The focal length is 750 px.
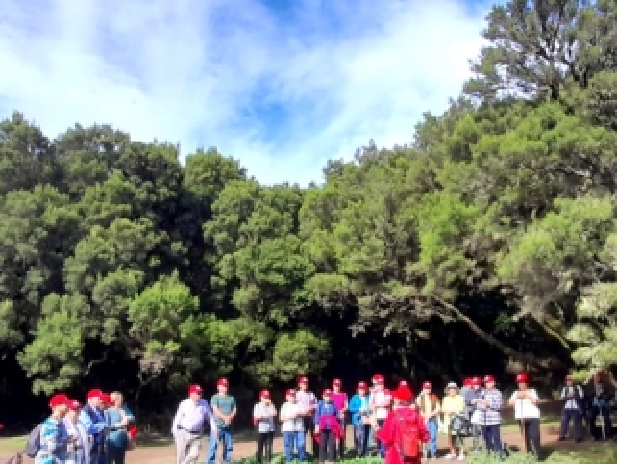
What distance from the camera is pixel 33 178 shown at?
87.1ft

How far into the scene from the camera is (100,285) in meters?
23.1

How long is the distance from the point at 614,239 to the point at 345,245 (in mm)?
15045

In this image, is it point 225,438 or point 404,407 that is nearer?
point 404,407

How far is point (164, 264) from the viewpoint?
2636 centimetres

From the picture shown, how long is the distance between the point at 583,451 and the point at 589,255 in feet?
14.3

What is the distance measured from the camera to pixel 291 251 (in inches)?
1050

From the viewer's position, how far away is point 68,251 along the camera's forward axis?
24.8m

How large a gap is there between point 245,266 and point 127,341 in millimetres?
4886

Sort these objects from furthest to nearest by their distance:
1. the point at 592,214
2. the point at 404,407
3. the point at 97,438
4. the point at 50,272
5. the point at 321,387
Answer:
1. the point at 321,387
2. the point at 50,272
3. the point at 592,214
4. the point at 97,438
5. the point at 404,407

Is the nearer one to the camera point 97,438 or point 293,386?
point 97,438

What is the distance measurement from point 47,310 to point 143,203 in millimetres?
5385

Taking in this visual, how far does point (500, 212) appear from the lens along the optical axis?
16982mm

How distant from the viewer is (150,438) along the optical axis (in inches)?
910

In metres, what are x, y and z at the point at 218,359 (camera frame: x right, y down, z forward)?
(-2.92, 4.15, 24.08)

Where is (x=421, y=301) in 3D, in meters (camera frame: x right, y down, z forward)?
(3.84, 2.37, 24.94)

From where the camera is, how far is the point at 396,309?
1001 inches

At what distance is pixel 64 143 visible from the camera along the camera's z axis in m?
27.5

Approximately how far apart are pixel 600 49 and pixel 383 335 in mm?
13930

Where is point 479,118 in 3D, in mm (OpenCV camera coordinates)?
(4511, -2934, 19779)

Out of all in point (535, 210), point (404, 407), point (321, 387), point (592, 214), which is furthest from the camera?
point (321, 387)

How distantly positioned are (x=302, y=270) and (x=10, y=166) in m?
10.5
